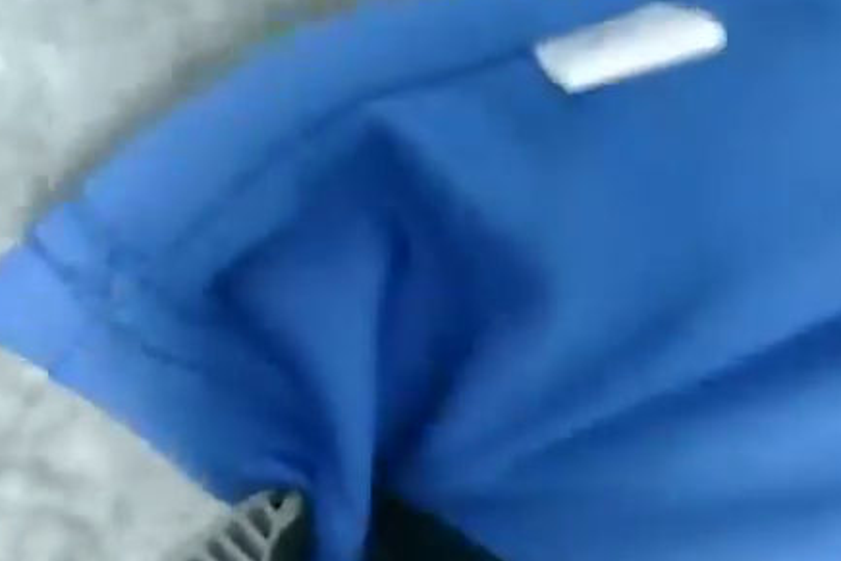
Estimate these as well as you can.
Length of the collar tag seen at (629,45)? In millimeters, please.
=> It measures roughly 23 millimeters.
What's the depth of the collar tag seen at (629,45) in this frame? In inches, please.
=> 4.5 inches, roughly.
